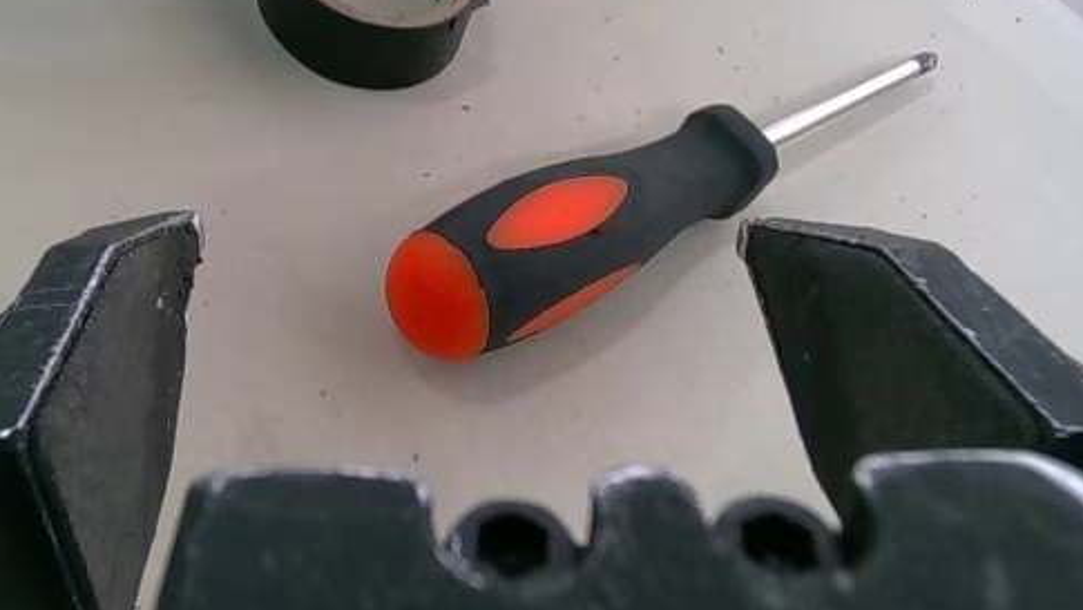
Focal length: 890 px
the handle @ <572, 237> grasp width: 2.5 cm
